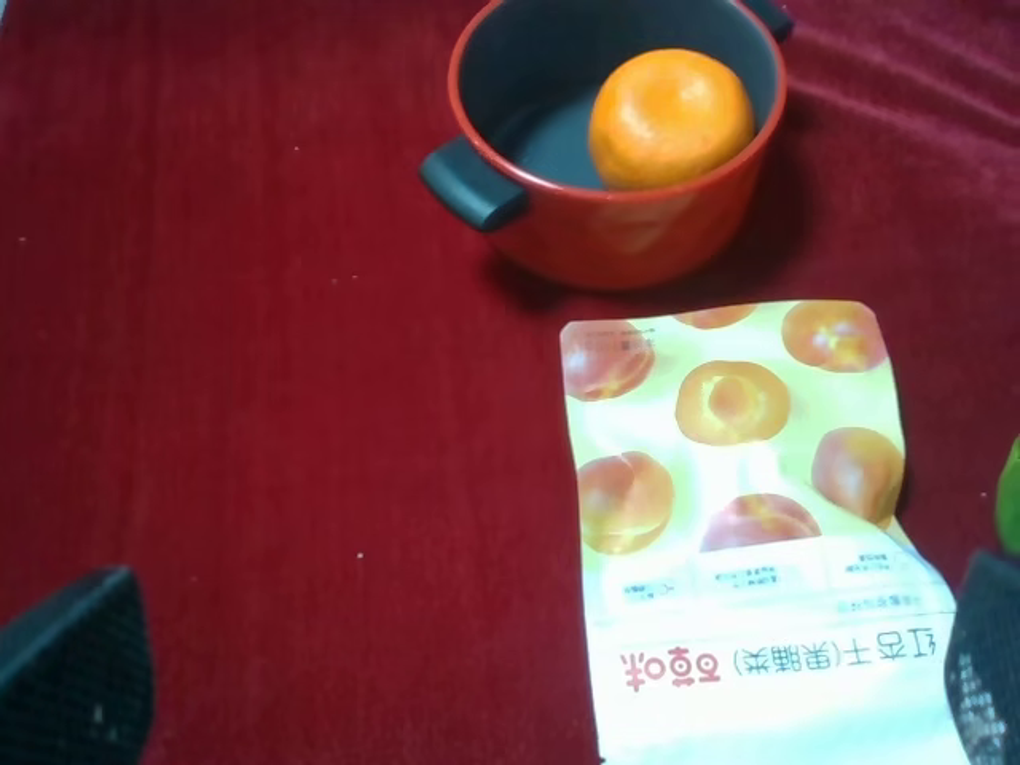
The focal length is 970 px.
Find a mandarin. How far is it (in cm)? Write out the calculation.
Pixel: (670, 117)
Edge pixels: (588, 137), (747, 97)
Size in the image = sqrt((747 - 588)**2 + (137 - 97)**2) = 164 px
Real size ~ 7.1 cm
Distance from the camera = focal length * real size / size in the image = 970 * 7.1 / 164 = 42.0 cm
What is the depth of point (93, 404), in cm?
42.3
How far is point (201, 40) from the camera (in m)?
0.546
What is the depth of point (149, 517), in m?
0.394
